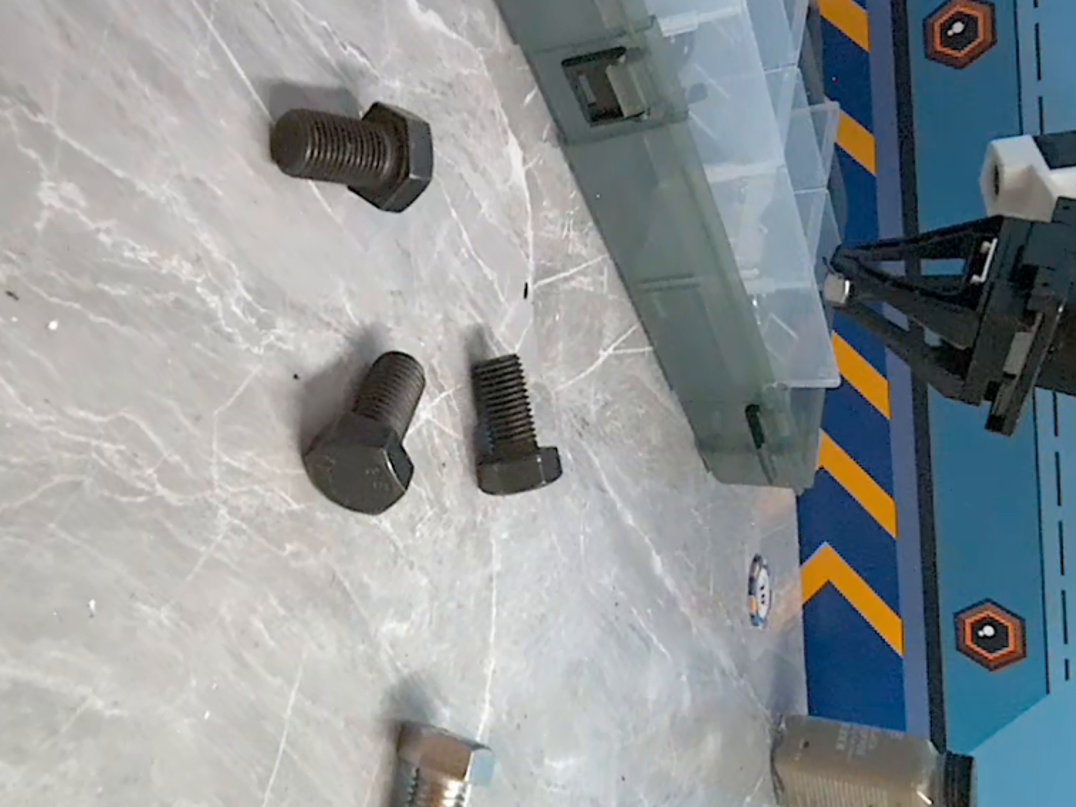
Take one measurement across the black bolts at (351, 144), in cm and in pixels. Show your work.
True size ≈ 4.1 cm
Opposite edges: (279, 117), (430, 175)
Size in the image = √((430 - 279)² + (175 - 117)²) = 162 px
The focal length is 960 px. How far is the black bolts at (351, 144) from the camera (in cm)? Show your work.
Distance from the camera = focal length × true size / size in the image = 960 × 4.1 / 162 = 24.3 cm
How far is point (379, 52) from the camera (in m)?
0.276
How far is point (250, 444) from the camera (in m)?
0.228
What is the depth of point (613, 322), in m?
0.406
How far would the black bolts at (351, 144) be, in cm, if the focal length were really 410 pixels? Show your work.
Distance from the camera = focal length × true size / size in the image = 410 × 4.1 / 162 = 10.4 cm
